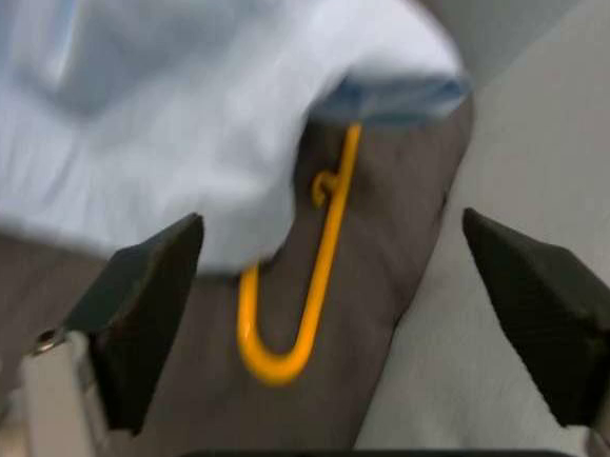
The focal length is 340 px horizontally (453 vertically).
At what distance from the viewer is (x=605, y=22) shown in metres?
0.313

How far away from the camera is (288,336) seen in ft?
0.714

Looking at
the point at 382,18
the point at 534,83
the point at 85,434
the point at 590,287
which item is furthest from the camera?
the point at 534,83

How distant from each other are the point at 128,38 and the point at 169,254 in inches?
4.42

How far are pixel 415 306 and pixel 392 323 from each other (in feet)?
0.070

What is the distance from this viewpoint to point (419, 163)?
309mm

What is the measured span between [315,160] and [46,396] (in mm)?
204

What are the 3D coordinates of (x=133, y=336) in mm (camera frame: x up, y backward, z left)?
(-19, -79, 40)

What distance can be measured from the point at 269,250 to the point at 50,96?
0.413ft

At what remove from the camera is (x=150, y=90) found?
0.181 m

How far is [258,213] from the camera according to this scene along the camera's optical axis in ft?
0.578

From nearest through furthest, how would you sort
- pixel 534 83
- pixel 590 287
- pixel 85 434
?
pixel 85 434 < pixel 590 287 < pixel 534 83

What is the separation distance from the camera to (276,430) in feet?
0.673

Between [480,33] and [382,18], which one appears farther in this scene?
[480,33]

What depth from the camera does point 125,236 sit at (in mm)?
182

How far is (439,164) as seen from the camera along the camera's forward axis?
1.076 feet

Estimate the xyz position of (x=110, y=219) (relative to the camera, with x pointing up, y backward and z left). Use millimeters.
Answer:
(4, -182, 104)

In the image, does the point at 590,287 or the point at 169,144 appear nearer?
the point at 590,287

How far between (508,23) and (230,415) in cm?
45.6

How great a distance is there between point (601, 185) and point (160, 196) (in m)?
0.258

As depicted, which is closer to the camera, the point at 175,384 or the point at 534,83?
the point at 175,384

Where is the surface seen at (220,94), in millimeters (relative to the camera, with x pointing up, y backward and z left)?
(52, -175, 43)

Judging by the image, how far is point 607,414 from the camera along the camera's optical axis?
0.232 ft
